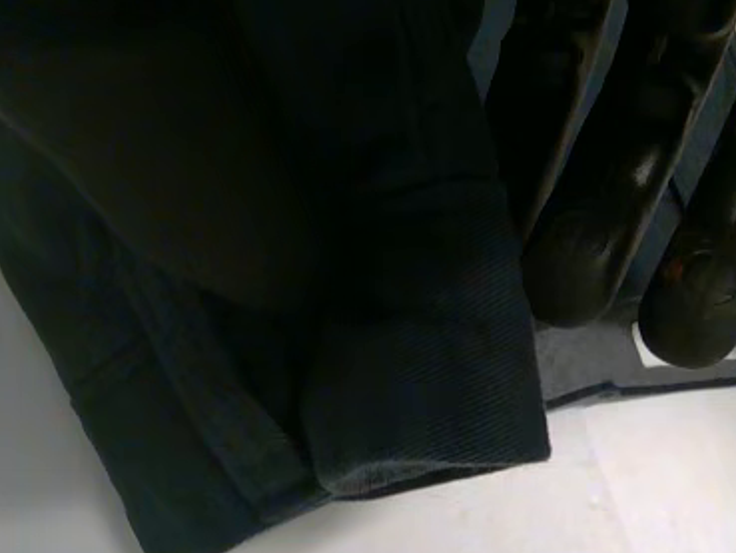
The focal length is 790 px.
> Depth of the spot at (8, 420) from the viewer?
(a) 154 mm
(b) 40 mm
(c) 78 mm
(a)
> How far into the scene is the spot at (699, 408), counting from the camera?
(a) 291 mm
(b) 467 mm
(a)
> Does the gap between the lens and the spot at (16, 488) exceed 70 mm?
(a) Yes
(b) No
(a)
> Find the depth of the spot at (563, 370).
(a) 2153 mm
(b) 506 mm
(c) 245 mm
(d) 1044 mm
(c)
> Looking at this photo, what's the depth of the spot at (122, 528)?
(a) 79 mm
(b) 112 mm
(c) 157 mm
(d) 57 mm
(c)
> What is the true 3D distance from the spot at (659, 526) to the spot at (122, 528)?
(a) 178 mm
(b) 94 mm
(a)
> does the spot at (659, 526) sit further than 400 mm away from the lens
(a) Yes
(b) No
(b)
